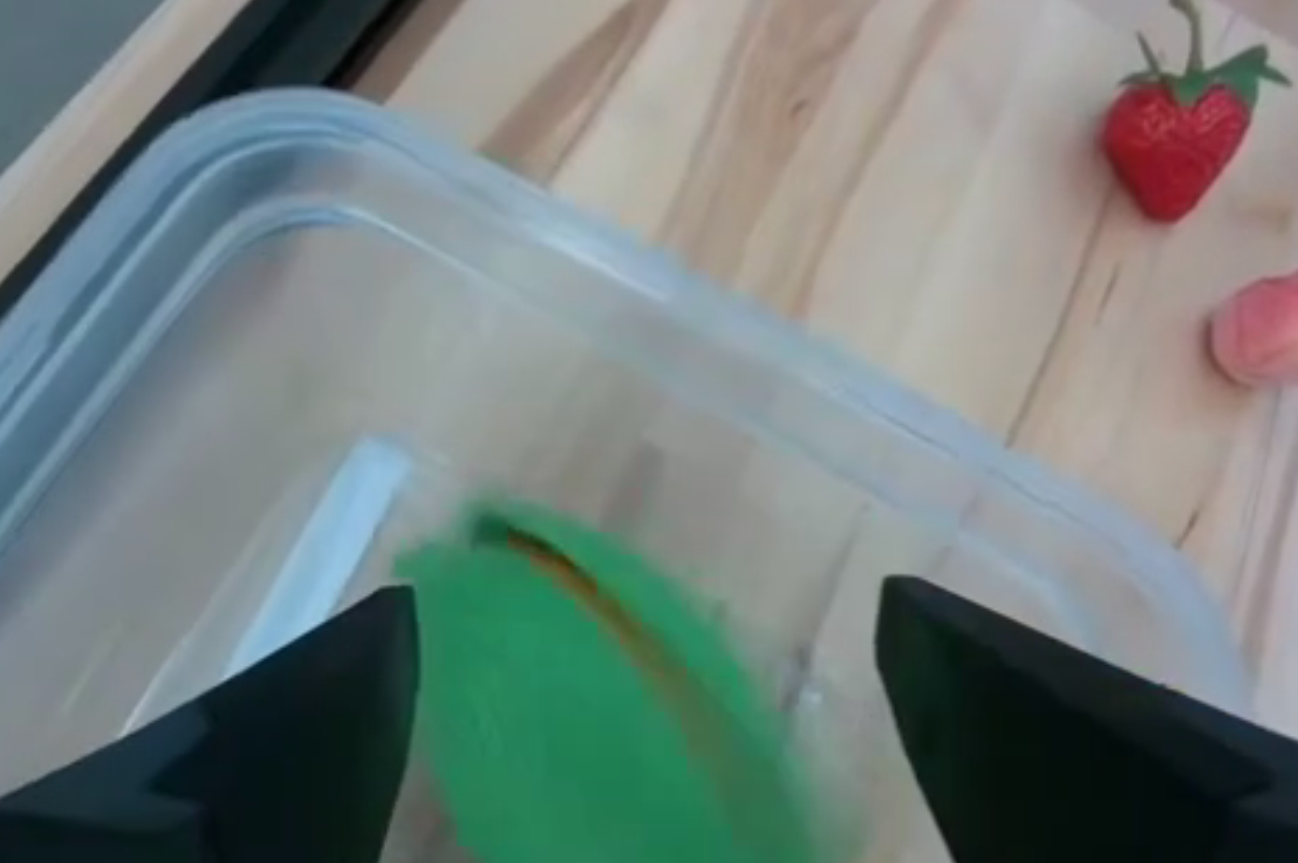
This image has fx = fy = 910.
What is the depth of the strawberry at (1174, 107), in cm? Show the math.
Physical size ≈ 3.1 cm
Edges: (1132, 77), (1234, 151)
Apparent size = √((1234 - 1132)² + (151 - 77)²) = 126 px
Depth = focal length × physical size / apparent size = 910 × 3.1 / 126 = 22.4 cm
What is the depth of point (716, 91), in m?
0.224
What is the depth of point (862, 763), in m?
0.184
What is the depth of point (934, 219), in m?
0.226
